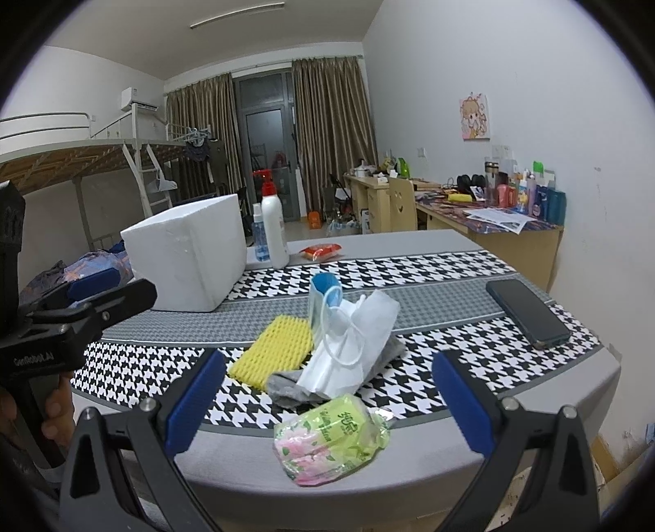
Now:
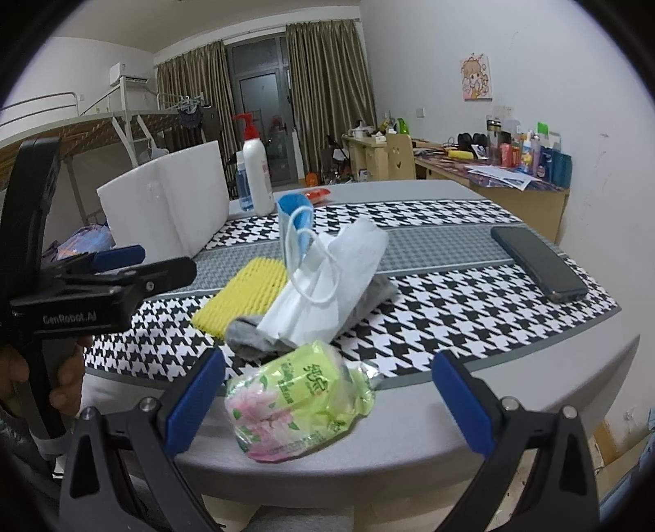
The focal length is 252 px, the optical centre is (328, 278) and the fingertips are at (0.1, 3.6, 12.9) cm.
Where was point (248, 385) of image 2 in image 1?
[293, 429]
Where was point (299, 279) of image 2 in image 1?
[329, 343]
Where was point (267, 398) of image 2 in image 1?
[310, 438]
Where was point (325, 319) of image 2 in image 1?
[352, 378]
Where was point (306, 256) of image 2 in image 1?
[332, 323]
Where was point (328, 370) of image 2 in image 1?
[357, 416]
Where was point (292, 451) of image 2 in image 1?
[330, 477]
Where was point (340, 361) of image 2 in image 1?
[364, 408]
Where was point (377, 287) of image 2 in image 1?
[389, 346]
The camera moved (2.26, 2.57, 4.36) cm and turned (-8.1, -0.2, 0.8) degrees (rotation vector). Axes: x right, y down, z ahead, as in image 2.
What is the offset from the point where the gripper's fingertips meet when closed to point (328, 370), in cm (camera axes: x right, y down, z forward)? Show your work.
In image 1: (357, 416)
Lens distortion: too large to triangulate
Estimated depth ~ 12.9 cm
Right of the camera ~ 0.0 cm
Down from the camera ~ 4.9 cm
Offset = (right, down, depth) - fingertips = (0.0, 4.9, 12.9) - (0.1, 3.6, 12.9) = (-0.1, 1.3, 0.0) cm
Between the fingers? maybe
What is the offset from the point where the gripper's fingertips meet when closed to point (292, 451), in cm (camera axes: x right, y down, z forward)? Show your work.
In image 1: (330, 477)
Lens distortion: too large to triangulate
Estimated depth ~ 11.0 cm
Right of the camera ~ -1.9 cm
Down from the camera ~ 9.3 cm
Offset = (right, down, depth) - fingertips = (-1.9, 9.3, 11.0) - (0.1, 3.6, 12.9) = (-2.0, 5.7, -1.9) cm
Between the fingers? no
